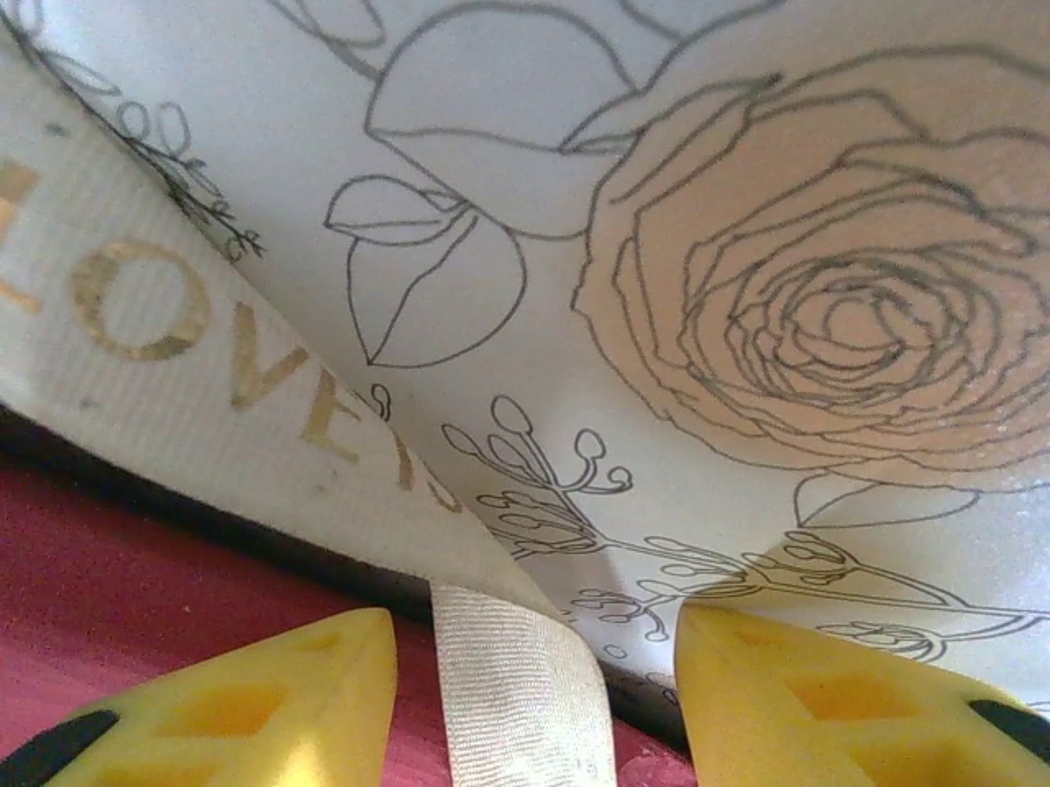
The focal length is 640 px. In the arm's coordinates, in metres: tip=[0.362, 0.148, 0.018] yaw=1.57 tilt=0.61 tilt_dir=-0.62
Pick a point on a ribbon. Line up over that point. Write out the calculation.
Ribbon: at (199, 363)
Spot straight below the gripper: (537, 636)
Offset right in the image ~ -0.029 m
Offset up in the image ~ 0.055 m
Image right, in the arm's axes = (cos(yaw), sin(yaw)) = (cos(1.57), sin(1.57)) = (0.001, 1.000)
Image up, in the arm's axes = (-sin(yaw), cos(yaw)) = (-1.000, 0.001)
Move = offset right * image right + offset up * image up = -0.029 * (0.001, 1.000) + 0.055 * (-1.000, 0.001) = (-0.055, -0.029) m
New position = tip + move = (0.362, 0.148) + (-0.055, -0.029) = (0.307, 0.119) m
Distance to move = sqrt((-0.055)**2 + (-0.029)**2) = 0.062 m
Already lined up (within 0.02 m)? 0.062 >= 0.02, so no
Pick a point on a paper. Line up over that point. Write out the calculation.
Paper: at (476, 353)
Spot straight below the gripper: (537, 636)
Offset right in the image ~ -0.009 m
Offset up in the image ~ 0.052 m
Image right, in the arm's axes = (cos(yaw), sin(yaw)) = (cos(1.57), sin(1.57)) = (0.001, 1.000)
Image up, in the arm's axes = (-sin(yaw), cos(yaw)) = (-1.000, 0.001)
Move = offset right * image right + offset up * image up = -0.009 * (0.001, 1.000) + 0.052 * (-1.000, 0.001) = (-0.052, -0.009) m
New position = tip + move = (0.362, 0.148) + (-0.052, -0.009) = (0.310, 0.139) m
Distance to move = sqrt((-0.052)**2 + (-0.009)**2) = 0.053 m
Already lined up (within 0.02 m)? 0.053 >= 0.02, so no
